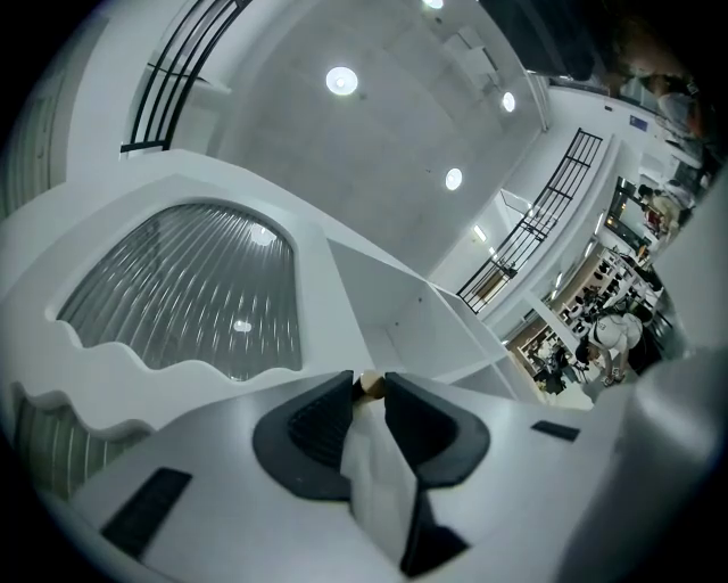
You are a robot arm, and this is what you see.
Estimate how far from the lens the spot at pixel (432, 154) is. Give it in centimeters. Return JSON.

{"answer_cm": 362.7}

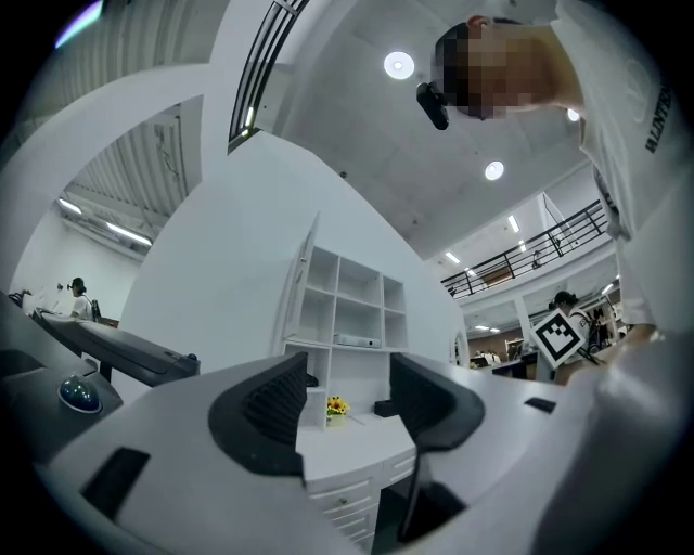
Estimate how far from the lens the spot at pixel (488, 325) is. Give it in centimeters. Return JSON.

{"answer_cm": 612.3}

